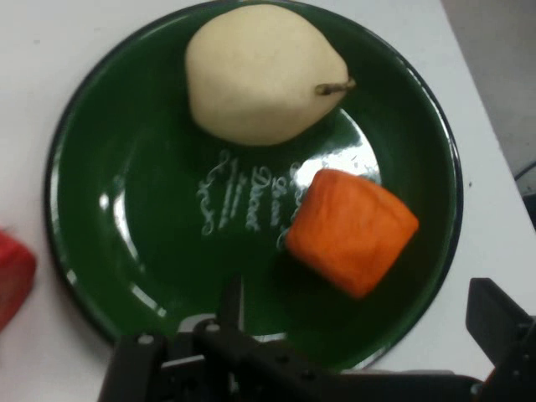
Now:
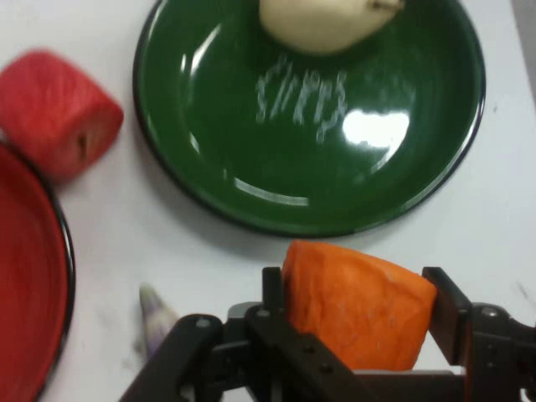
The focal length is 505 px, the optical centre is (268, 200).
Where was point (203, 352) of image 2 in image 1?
on the gripper
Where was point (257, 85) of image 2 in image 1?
[198, 191]
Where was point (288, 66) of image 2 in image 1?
[232, 164]
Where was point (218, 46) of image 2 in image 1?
[146, 152]
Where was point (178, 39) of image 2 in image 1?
[96, 152]
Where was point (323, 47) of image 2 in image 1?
[270, 140]
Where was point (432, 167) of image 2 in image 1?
[421, 267]
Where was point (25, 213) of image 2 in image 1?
out of view
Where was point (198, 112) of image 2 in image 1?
[131, 236]
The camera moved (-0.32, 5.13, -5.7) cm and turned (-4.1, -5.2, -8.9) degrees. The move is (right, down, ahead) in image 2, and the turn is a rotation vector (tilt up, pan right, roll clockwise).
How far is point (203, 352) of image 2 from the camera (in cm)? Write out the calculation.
Match in image 1: it moves with the camera, so can't triangulate
Estimated depth ≈ 12.0 cm
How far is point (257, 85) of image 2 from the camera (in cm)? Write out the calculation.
Match in image 1: (198, 191)
Lens distortion: small
With the camera's turn undone = (198, 191) rotated by (4.1, 5.2, 8.9) degrees = (249, 148)
Shift in y = 148 - 85 = 63 px
Pixels from centre = 148 - 200 = -52 px
Depth = (focal length * move down - pixels from centre * move ahead) / shift = (505 * 5.13 - (-52) * (-5.7)) / 63 = (2590.65 - 296.4) / 63 = 2294.25 / 63 = 36.4 cm
